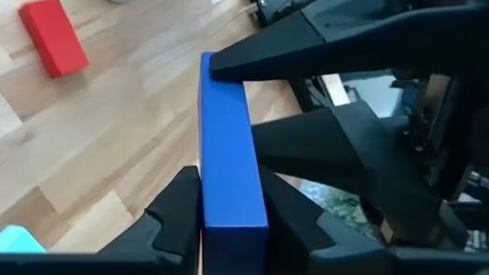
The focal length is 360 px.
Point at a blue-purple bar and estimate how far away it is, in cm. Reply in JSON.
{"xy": [231, 142], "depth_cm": 9.7}
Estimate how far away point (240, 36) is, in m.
0.494
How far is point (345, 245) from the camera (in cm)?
6.2
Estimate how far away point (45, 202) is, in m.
0.273
